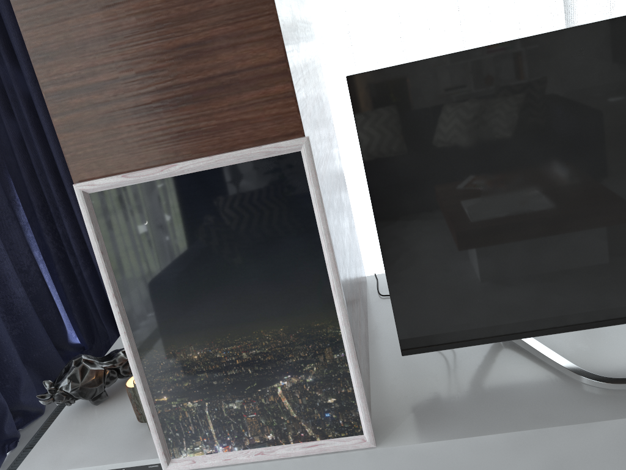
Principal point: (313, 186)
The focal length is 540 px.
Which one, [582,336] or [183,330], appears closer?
[183,330]

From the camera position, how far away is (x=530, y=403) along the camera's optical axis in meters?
1.22

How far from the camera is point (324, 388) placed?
1.18 meters

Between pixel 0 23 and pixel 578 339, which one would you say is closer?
pixel 578 339

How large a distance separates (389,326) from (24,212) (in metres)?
2.04

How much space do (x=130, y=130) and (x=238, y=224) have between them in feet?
0.94

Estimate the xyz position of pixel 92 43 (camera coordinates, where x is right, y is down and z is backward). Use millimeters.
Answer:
(-426, -276, -1043)

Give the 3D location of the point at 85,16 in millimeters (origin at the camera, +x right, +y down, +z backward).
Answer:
(-434, -325, -1030)

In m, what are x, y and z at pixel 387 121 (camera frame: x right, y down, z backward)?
(0.17, -0.14, -1.19)

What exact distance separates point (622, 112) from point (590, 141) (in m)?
0.08

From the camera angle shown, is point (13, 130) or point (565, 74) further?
point (13, 130)

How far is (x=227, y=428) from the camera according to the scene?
1224mm

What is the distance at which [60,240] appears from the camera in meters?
2.80

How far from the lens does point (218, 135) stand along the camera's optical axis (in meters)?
1.07

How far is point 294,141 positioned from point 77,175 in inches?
18.3

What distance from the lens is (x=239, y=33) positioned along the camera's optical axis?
1.02 m

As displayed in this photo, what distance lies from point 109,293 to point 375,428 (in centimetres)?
67

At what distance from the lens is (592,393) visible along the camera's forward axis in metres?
1.20

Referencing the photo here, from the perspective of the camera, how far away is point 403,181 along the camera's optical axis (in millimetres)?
1225

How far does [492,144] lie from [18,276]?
2.29 m

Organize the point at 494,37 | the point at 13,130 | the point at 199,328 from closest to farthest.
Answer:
the point at 199,328 < the point at 494,37 < the point at 13,130

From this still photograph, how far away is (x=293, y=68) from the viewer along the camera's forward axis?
3.52ft

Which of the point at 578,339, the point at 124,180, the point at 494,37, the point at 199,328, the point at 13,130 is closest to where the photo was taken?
the point at 124,180
